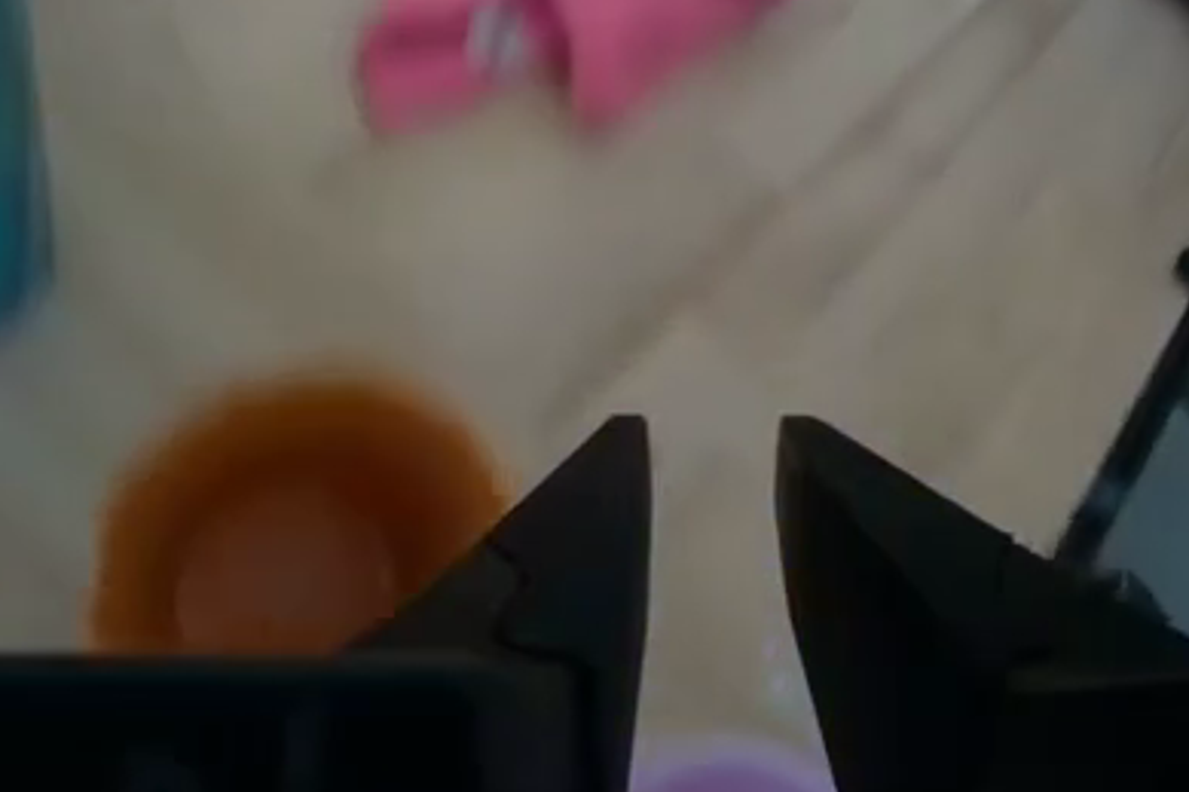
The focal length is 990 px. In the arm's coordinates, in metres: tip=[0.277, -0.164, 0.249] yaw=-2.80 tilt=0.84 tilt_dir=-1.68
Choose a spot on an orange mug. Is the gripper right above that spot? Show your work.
Orange mug: at (291, 515)
Where the gripper would land: (307, 619)
Error right in the picture ≈ -0.017 m
Error up in the picture ≈ 0.023 m
Picture right, in the arm's axes = (cos(yaw), sin(yaw)) = (cos(-2.80), sin(-2.80)) = (-0.942, -0.335)
Picture up, in the arm's axes = (-sin(yaw), cos(yaw)) = (0.335, -0.942)
Move = error right × picture right + error up × picture up = -0.017 × (-0.942, -0.335) + 0.023 × (0.335, -0.942) = (0.024, -0.016) m
Goal = tip + move = (0.277, -0.164) + (0.024, -0.016) = (0.301, -0.180) m
Length of the move = √(0.024² + (-0.016)²) = 0.029 m
Lined up (within 0.02 m)? 0.029 ≥ 0.02, so no
